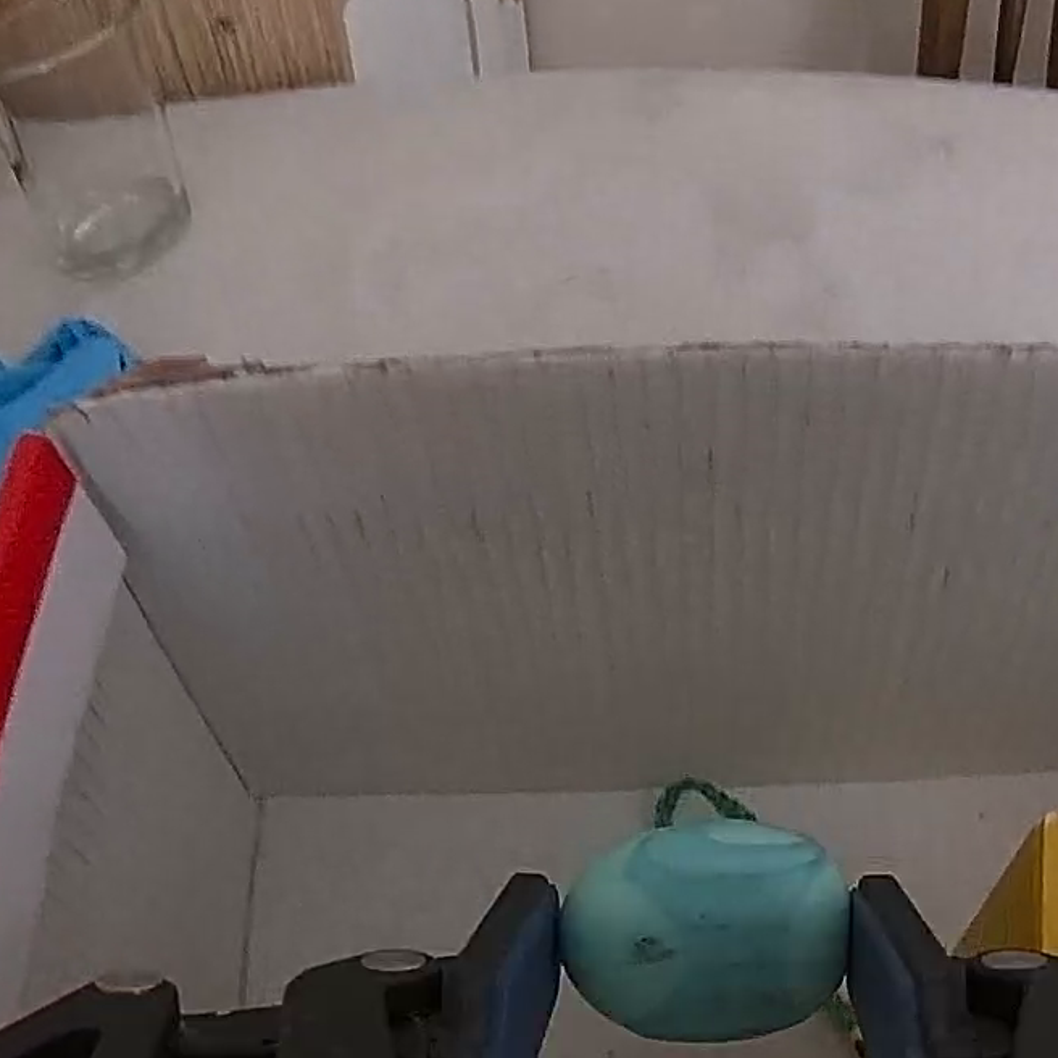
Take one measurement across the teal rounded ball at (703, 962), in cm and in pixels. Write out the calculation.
Real size ≈ 2.6 cm
Edge pixels: (703, 823), (703, 1042)
Size in the image = 1042 − 823 = 219 px
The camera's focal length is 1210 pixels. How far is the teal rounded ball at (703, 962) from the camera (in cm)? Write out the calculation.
Distance from the camera = focal length × real size / size in the image = 1210 × 2.6 / 219 = 14.4 cm
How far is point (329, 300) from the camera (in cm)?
31.8
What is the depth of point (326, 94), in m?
0.380
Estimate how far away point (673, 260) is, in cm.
32.7
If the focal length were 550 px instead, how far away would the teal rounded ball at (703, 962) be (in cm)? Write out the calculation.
Distance from the camera = focal length × real size / size in the image = 550 × 2.6 / 219 = 6.5 cm
